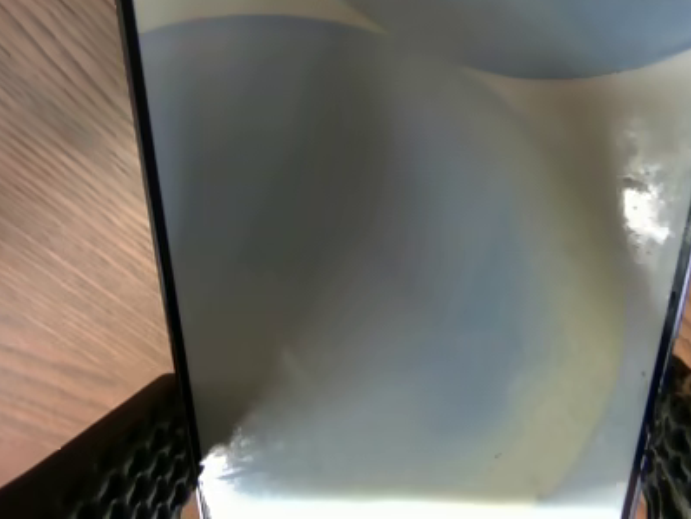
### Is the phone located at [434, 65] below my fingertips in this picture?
no

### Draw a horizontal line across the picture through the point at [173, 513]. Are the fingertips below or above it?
above

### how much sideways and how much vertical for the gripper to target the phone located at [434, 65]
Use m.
0.006 to the right; 0.057 up

